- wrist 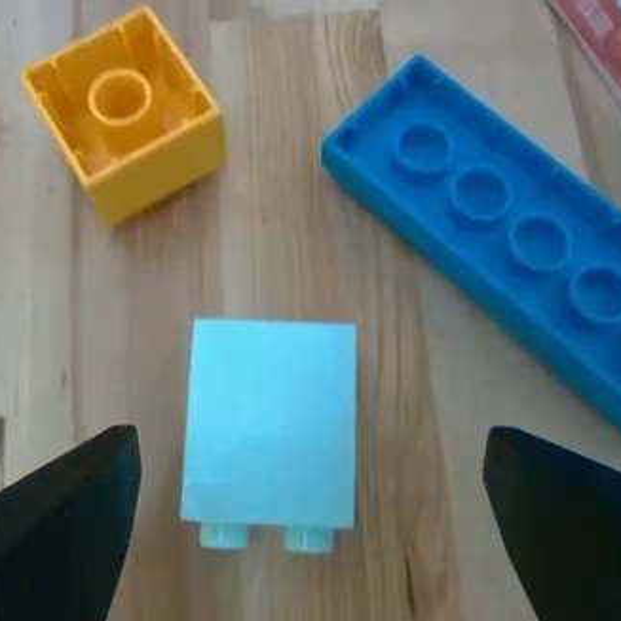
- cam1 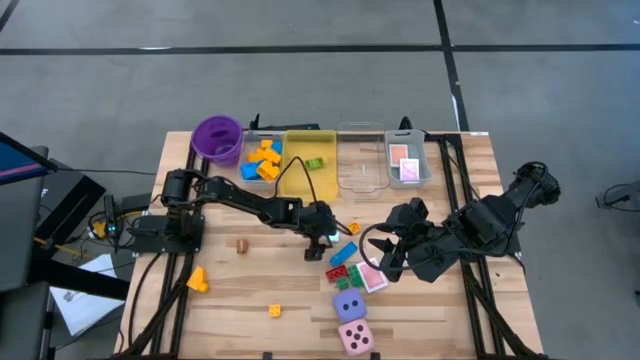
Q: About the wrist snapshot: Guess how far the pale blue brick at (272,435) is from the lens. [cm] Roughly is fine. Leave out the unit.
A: 12
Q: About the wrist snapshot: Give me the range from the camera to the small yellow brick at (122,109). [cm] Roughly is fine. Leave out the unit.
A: 13
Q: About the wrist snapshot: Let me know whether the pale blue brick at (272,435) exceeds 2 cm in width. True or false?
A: True
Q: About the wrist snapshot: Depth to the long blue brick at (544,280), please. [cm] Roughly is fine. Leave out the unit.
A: 13
